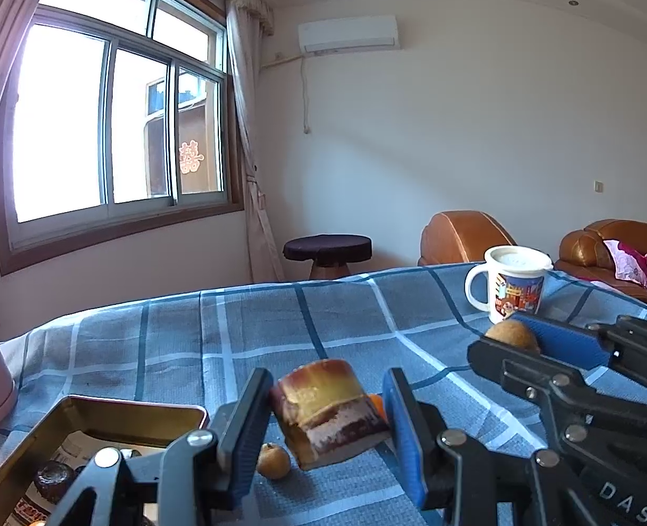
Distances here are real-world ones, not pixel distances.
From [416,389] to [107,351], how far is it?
34.7cm

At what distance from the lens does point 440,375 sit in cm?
28.7

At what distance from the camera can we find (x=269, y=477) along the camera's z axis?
0.176m

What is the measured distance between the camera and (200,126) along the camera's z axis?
1.979m

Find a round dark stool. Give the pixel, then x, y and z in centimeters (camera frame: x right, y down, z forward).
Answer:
(327, 249), at (2.6, -8.3, 203.9)

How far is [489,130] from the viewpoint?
82.75 inches

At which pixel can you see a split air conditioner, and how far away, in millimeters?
(347, 32), 2042 millimeters

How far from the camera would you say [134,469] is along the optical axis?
60mm

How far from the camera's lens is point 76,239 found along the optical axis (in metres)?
0.971

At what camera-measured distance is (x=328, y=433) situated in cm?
8.3

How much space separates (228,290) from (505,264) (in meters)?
0.372

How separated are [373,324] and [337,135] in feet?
7.407

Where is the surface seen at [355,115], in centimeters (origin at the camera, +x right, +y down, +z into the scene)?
(24.0, -114.8, 231.6)

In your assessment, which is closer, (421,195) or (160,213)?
(160,213)

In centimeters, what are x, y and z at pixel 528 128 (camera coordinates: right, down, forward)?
(159.5, -110.3, 201.7)

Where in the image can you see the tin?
[20,467]

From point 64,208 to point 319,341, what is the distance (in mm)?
1271

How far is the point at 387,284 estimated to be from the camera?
441 millimetres

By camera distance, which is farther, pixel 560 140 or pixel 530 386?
pixel 560 140

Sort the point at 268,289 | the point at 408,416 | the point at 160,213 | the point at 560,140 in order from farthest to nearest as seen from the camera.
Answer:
the point at 560,140
the point at 160,213
the point at 268,289
the point at 408,416
